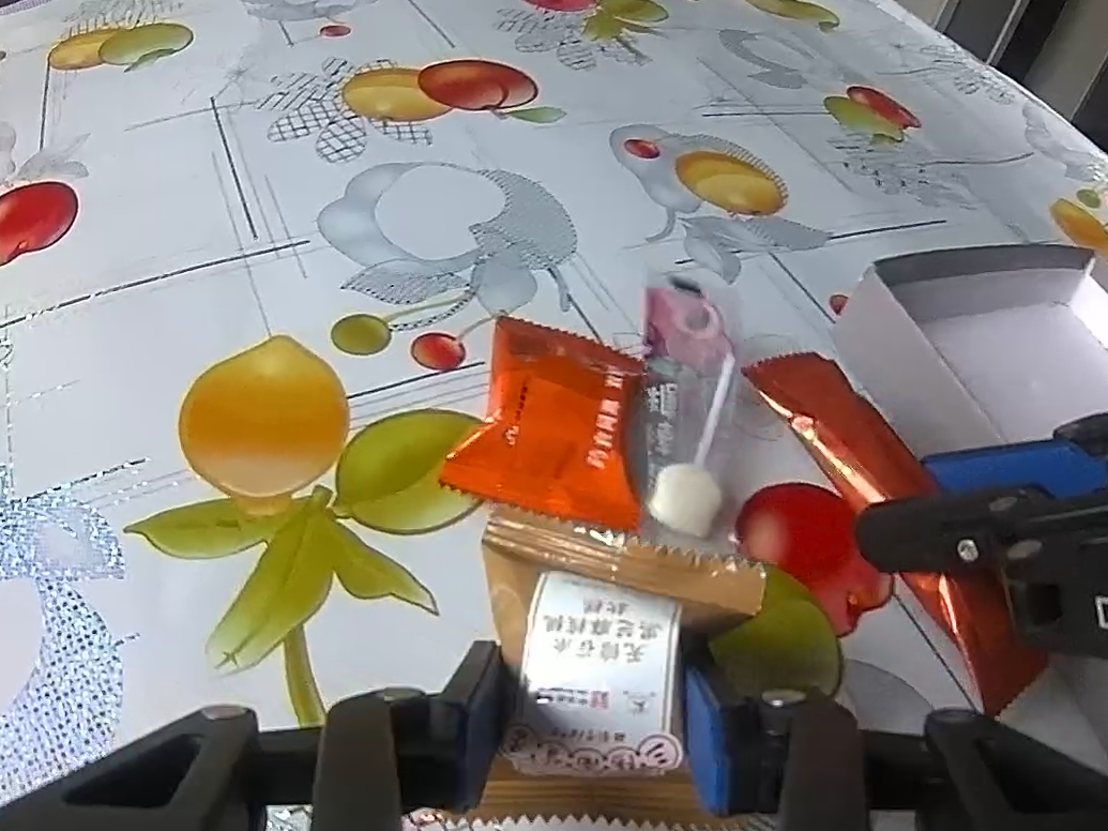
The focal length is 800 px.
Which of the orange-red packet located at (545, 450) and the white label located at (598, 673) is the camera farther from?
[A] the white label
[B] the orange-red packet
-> [B] the orange-red packet
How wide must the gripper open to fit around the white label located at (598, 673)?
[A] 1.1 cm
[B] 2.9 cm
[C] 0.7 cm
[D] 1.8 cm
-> [B] 2.9 cm
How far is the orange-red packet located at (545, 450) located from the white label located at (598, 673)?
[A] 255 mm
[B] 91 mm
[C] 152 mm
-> [B] 91 mm
